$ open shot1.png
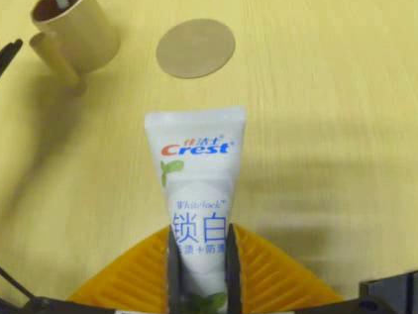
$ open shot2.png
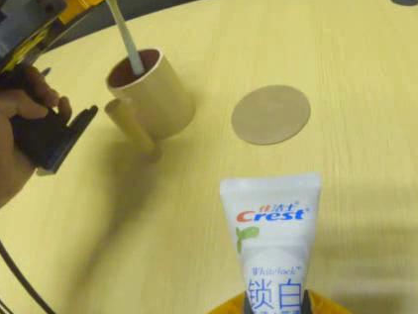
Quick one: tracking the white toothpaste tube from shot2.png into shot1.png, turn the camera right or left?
Left.
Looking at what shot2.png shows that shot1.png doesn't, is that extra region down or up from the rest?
Up.
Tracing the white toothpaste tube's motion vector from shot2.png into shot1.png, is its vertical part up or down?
Up.
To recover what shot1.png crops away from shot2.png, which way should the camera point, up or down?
Up.
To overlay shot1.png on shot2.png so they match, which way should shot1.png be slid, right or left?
Right.
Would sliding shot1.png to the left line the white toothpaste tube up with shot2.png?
No.
